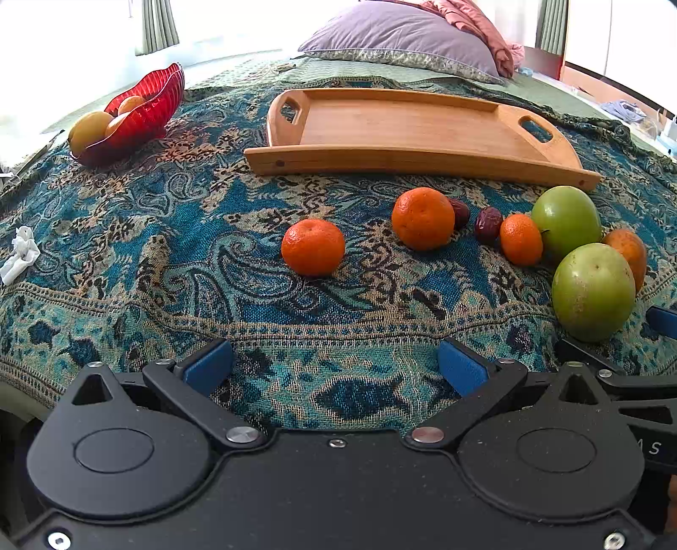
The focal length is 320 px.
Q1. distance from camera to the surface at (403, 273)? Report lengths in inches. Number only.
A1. 7

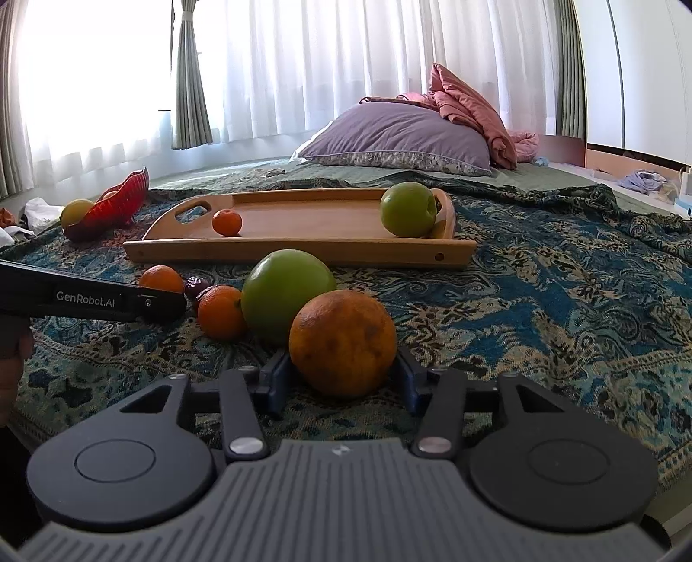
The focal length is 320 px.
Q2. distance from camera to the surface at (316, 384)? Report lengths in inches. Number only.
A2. 5

